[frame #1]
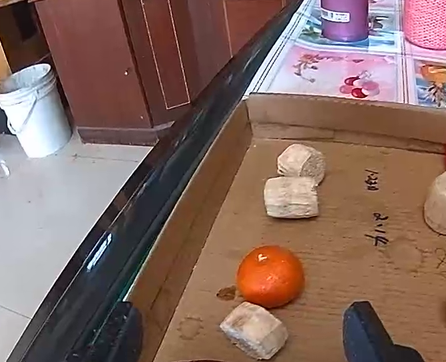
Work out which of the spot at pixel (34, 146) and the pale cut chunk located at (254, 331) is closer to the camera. pale cut chunk located at (254, 331)
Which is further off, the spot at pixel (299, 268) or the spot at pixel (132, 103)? spot at pixel (132, 103)
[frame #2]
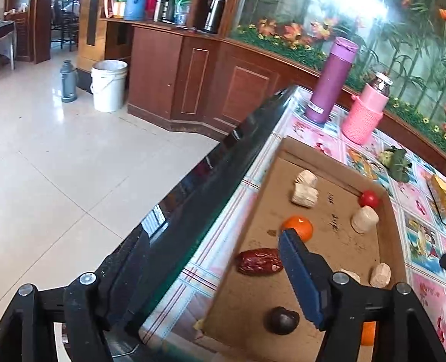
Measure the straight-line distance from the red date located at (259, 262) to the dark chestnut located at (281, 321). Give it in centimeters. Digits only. 5.6
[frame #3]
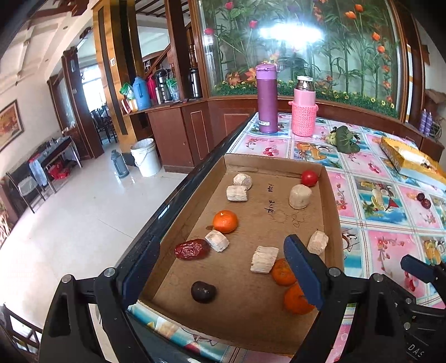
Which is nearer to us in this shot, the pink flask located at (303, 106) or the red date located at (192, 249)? red date
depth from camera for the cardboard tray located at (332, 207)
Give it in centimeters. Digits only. 21.2
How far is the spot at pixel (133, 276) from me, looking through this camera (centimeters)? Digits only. 6.7
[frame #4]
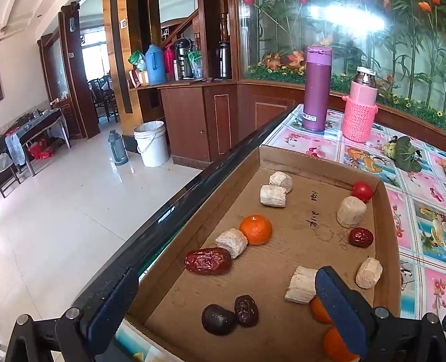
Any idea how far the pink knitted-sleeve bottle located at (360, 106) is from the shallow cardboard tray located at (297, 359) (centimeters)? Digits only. 49.5
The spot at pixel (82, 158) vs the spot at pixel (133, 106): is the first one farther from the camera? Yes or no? Yes.
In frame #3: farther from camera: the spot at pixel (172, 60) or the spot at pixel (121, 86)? spot at pixel (121, 86)
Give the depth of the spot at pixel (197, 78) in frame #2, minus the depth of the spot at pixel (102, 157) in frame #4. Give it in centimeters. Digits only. -83.5
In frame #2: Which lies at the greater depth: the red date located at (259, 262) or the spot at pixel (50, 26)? spot at pixel (50, 26)
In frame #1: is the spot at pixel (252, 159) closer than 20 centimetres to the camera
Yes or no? No.
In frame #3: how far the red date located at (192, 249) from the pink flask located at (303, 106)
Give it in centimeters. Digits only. 46.8
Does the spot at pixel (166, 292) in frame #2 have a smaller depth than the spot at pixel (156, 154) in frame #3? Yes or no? Yes.
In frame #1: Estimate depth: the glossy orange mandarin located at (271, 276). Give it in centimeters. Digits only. 19.7
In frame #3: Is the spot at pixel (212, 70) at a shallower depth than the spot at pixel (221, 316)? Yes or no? No.
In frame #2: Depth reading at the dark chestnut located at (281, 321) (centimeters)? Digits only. 15.8
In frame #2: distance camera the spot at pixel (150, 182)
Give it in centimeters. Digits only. 126.4
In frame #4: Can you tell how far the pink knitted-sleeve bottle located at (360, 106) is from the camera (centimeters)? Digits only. 39.2
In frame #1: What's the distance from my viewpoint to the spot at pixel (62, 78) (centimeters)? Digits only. 165.3
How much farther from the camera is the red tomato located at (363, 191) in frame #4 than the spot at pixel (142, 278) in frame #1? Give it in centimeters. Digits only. 5.5
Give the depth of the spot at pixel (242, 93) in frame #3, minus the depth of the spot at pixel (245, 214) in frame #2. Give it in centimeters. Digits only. 103.2
